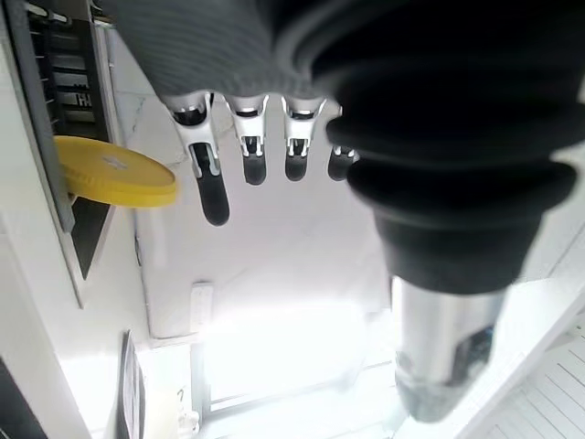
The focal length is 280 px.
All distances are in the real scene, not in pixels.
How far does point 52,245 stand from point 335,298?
1.149 meters

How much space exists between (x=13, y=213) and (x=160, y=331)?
941 mm

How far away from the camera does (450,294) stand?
2.49 inches

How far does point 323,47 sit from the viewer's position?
0.056m

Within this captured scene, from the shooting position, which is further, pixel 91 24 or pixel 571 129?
pixel 91 24

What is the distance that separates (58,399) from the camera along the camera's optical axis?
0.299 meters

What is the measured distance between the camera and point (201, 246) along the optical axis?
91.6 centimetres

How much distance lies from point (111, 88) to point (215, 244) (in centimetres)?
48.6

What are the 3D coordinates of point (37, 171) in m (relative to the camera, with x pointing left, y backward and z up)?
(0.233, -0.257, 0.057)

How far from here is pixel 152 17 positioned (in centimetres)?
6.4

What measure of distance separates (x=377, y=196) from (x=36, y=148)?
0.315 m

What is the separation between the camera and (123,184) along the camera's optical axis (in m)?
0.379

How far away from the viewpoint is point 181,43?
0.070 meters

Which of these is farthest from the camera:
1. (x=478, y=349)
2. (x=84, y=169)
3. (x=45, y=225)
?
(x=84, y=169)

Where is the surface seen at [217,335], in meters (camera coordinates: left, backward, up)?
(0.323, -1.155, -0.405)

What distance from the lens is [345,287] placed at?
1.302 meters

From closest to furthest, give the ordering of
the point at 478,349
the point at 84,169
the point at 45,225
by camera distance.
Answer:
the point at 478,349 < the point at 45,225 < the point at 84,169

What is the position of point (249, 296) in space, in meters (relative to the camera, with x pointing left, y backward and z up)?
(0.184, -1.109, -0.241)

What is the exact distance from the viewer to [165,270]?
91.2cm

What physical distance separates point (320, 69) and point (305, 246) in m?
1.022

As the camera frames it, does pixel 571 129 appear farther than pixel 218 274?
No

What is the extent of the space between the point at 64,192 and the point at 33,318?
12.6cm
